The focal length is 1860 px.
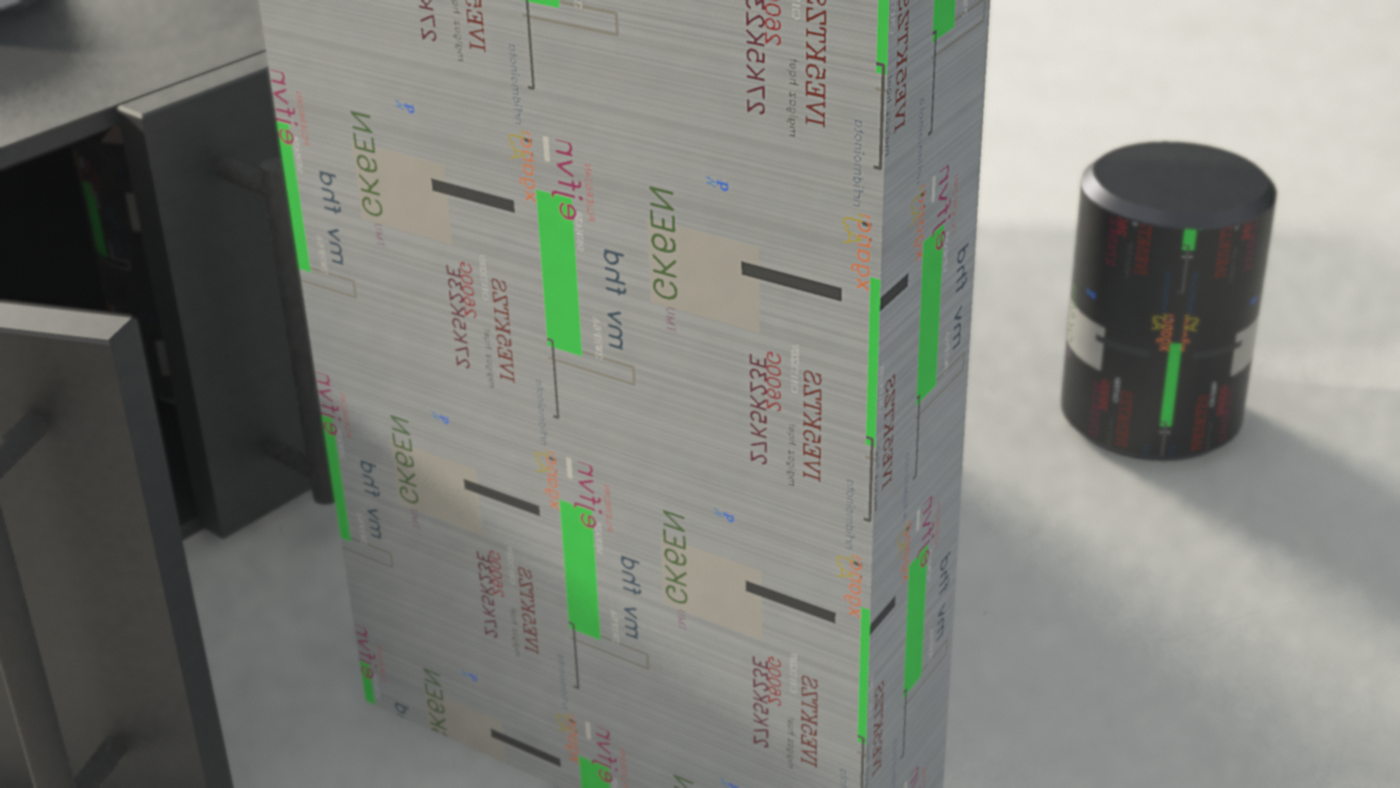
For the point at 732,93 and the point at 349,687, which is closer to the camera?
the point at 732,93

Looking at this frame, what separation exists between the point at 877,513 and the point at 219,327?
30.4 cm

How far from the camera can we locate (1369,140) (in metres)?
1.003

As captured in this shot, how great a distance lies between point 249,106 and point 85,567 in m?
0.192

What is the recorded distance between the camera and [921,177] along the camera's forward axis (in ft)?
1.430

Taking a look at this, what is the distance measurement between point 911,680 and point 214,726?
21.4 centimetres

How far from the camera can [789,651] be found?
1.658 feet

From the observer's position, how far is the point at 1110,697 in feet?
2.045

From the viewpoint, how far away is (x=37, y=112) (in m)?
0.621

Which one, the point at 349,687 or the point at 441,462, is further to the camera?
the point at 349,687

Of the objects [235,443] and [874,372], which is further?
[235,443]

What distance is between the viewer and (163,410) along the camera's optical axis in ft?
2.562

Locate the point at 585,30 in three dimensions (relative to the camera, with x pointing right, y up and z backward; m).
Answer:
(-0.027, 0.087, -0.445)

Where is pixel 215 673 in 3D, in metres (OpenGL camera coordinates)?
(-0.168, -0.097, -0.645)

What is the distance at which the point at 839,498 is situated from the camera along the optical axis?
0.470 m

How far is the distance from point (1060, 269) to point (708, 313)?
0.454m

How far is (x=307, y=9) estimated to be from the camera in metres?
0.492
